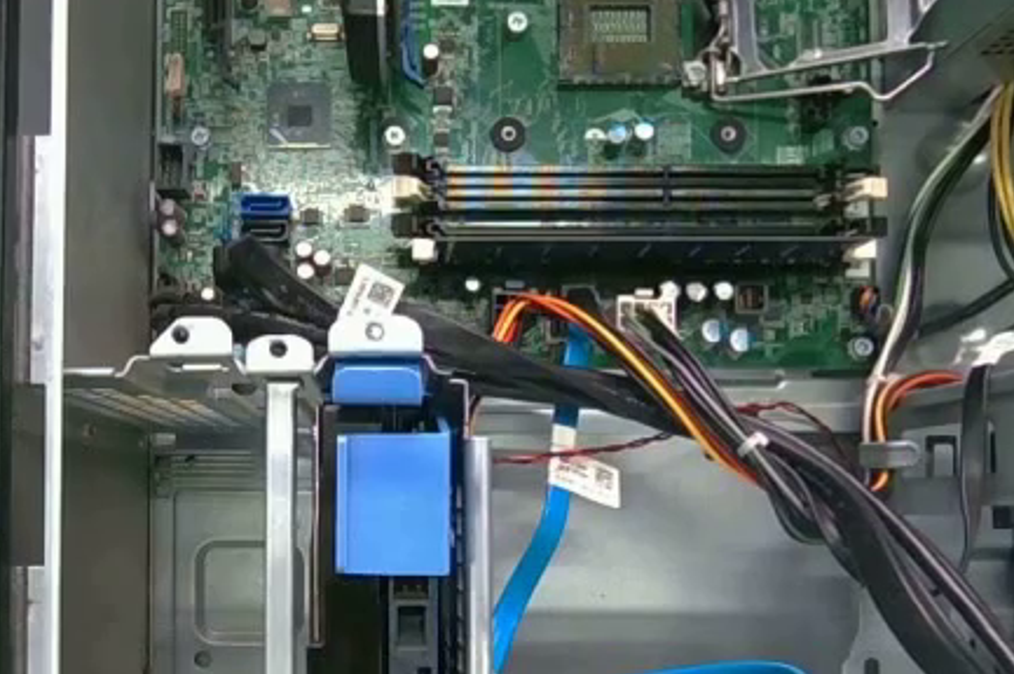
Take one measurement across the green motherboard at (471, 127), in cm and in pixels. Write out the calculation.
Physical size ≈ 24.4 cm
Opposite edges: (160, 123), (872, 133)
Apparent size = √((872 − 160)² + (133 − 123)²) = 712 px
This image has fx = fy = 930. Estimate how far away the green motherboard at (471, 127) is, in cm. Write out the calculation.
Distance = focal length × physical size / apparent size = 930 × 24.4 / 712 = 31.9 cm
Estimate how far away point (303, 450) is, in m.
0.179
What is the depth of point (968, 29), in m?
0.278
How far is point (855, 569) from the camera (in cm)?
22.9
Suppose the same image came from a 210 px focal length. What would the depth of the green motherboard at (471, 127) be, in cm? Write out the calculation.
Distance = focal length × physical size / apparent size = 210 × 24.4 / 712 = 7.2 cm
